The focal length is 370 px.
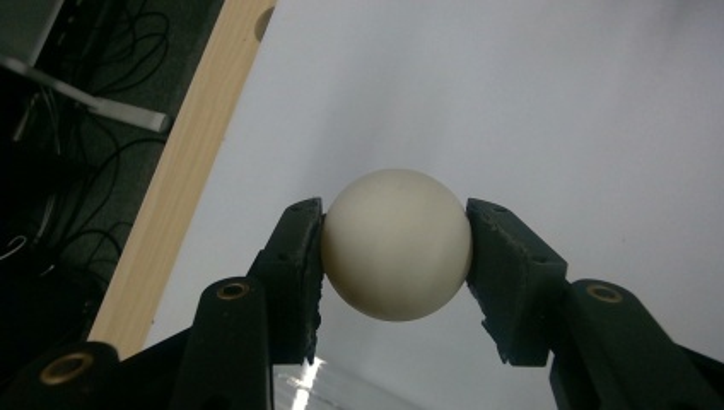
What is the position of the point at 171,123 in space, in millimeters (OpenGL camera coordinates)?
(-672, 287, -1311)

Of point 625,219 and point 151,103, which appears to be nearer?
point 625,219

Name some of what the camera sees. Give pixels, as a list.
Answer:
- white ball [397,255]

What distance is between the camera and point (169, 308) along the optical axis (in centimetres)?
37.6

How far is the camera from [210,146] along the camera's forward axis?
1.385ft

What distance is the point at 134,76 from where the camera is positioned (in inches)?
56.14

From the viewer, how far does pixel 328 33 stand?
0.38 m

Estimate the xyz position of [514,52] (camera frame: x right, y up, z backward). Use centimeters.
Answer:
(13.3, 13.1, -31.7)

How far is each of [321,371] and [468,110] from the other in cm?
25.6

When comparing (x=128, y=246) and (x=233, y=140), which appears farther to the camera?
(x=128, y=246)

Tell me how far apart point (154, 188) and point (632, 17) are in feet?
1.64

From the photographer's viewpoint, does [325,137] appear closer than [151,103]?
Yes

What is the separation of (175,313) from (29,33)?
1.46 meters

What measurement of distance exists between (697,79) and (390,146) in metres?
0.23

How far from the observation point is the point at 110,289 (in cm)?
42.8

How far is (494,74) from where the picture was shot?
319mm

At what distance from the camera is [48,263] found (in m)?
1.26

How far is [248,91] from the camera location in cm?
40.0
